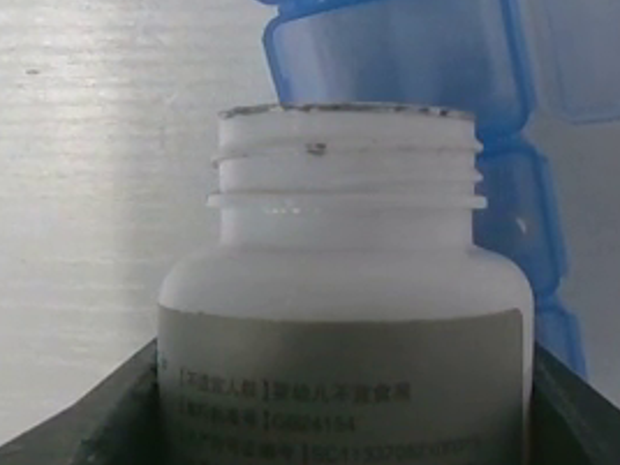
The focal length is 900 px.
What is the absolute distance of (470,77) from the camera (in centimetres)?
14.0

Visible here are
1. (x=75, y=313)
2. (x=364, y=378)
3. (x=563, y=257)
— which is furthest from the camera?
(x=75, y=313)

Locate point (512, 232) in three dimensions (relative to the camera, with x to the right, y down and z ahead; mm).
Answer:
(33, 0, 146)

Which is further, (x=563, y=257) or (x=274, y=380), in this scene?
(x=563, y=257)

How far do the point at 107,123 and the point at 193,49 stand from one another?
22 millimetres

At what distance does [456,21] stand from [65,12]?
72 millimetres

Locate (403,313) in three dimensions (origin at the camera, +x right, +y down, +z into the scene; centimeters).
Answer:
(1.0, 0.9, 10.0)

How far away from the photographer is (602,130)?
0.16m

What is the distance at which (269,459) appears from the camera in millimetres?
101

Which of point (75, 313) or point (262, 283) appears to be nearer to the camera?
point (262, 283)

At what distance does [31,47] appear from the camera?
0.548 ft

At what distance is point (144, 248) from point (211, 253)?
0.228ft

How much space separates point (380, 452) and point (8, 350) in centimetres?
11.3

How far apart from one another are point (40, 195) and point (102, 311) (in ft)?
0.09

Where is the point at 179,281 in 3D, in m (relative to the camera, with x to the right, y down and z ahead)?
(-0.016, 0.006, 0.111)

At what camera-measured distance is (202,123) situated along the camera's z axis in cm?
16.8

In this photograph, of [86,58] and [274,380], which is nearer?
[274,380]

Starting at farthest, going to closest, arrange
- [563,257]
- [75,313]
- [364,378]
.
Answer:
[75,313]
[563,257]
[364,378]

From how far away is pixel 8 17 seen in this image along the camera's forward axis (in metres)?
0.17

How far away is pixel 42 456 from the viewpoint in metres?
0.09

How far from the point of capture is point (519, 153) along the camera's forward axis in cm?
14.2

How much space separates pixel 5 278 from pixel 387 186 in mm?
105

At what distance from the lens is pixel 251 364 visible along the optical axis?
0.10m
